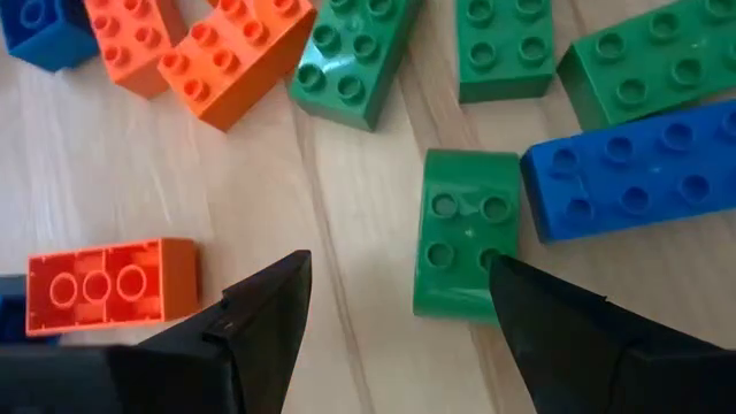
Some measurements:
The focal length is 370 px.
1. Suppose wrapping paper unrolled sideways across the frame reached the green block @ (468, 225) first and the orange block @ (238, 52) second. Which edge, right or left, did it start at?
right
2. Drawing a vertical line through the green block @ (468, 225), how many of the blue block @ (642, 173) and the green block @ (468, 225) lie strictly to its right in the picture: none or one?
one
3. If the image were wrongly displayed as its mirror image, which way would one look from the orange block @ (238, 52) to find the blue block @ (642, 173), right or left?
left
